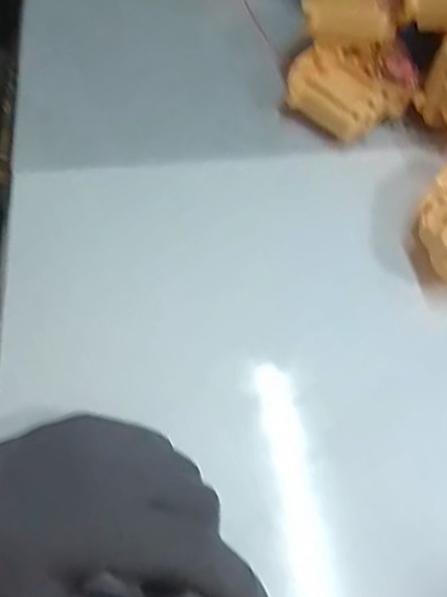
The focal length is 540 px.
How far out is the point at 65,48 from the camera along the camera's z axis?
44.2cm

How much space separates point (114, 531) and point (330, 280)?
0.227 metres

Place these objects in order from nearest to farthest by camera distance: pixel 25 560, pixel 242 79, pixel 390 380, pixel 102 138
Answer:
pixel 25 560
pixel 390 380
pixel 102 138
pixel 242 79

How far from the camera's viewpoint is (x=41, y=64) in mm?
436

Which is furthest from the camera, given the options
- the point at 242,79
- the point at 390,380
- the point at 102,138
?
the point at 242,79

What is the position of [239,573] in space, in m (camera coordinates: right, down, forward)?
(0.006, 0.099, 0.192)

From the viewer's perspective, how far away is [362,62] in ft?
1.299

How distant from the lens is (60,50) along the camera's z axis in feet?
1.445

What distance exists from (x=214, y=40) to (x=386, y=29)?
14.6cm

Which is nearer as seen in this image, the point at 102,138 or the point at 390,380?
the point at 390,380

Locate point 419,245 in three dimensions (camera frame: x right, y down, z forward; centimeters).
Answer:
(11.5, -3.1, 31.8)

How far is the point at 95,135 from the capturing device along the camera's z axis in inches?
14.87

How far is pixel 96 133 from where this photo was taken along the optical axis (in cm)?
37.9

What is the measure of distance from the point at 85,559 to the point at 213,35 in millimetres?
416

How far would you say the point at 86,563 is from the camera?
0.183 metres

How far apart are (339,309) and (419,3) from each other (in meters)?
0.205

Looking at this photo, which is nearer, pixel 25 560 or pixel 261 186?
pixel 25 560

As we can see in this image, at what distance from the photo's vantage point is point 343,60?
0.386 m

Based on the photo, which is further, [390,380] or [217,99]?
[217,99]

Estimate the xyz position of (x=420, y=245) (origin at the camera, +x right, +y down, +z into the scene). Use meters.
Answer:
(0.115, -0.031, 0.316)

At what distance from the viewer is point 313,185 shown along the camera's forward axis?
0.366 metres

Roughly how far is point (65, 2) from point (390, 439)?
423 millimetres

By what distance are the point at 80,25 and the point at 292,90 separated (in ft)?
0.620
